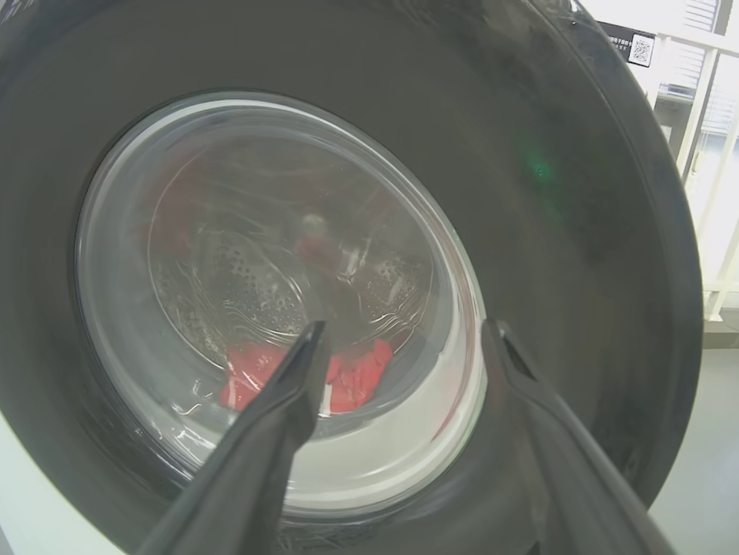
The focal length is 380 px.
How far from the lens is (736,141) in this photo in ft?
3.725

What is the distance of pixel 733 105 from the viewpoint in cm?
108.6

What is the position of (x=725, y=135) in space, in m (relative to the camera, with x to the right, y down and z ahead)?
(1.222, -0.489, 1.128)

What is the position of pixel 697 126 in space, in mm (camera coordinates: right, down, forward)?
(1105, -508, 1122)

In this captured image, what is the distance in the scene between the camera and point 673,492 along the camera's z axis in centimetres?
65.5

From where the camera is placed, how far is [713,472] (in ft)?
2.271

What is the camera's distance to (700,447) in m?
0.759

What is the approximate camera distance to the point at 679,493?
2.132 feet

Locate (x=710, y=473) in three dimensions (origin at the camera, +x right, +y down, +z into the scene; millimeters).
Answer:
(699, 406, 689)

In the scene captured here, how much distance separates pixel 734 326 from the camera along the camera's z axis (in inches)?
49.98

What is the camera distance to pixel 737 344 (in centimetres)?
116.5

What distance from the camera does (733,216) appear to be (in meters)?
1.242
